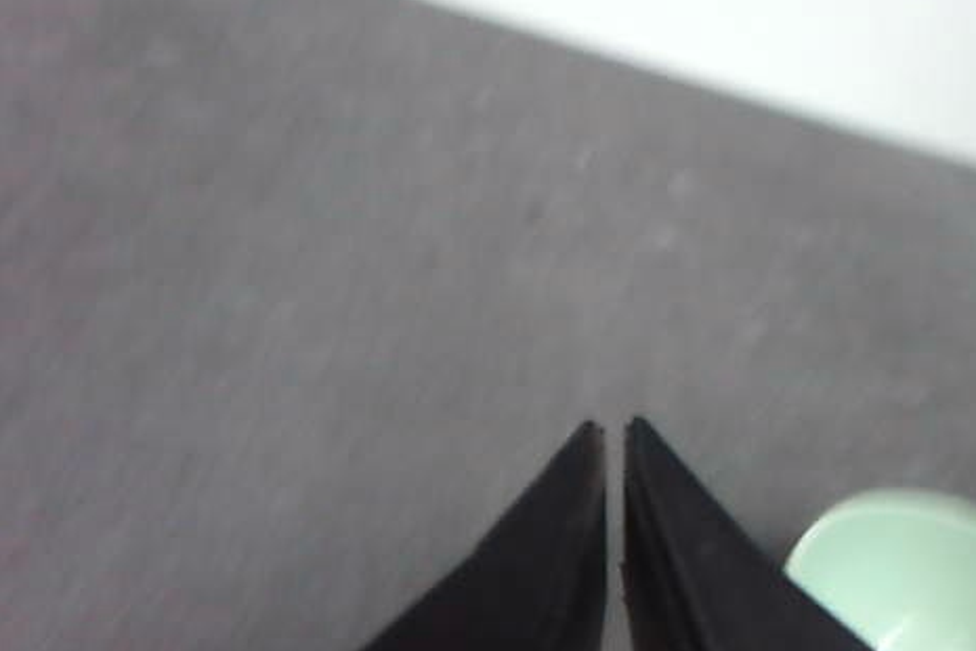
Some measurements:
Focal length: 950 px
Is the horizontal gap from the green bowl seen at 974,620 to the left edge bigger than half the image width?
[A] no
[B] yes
B
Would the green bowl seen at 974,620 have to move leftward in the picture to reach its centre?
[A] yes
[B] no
A
